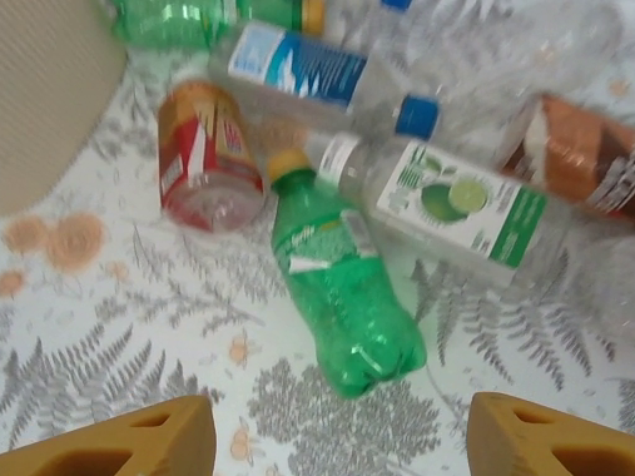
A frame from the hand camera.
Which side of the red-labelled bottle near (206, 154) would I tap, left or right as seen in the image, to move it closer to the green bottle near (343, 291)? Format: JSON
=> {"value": "left"}
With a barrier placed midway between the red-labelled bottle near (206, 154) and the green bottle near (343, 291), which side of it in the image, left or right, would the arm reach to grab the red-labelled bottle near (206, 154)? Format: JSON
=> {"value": "left"}
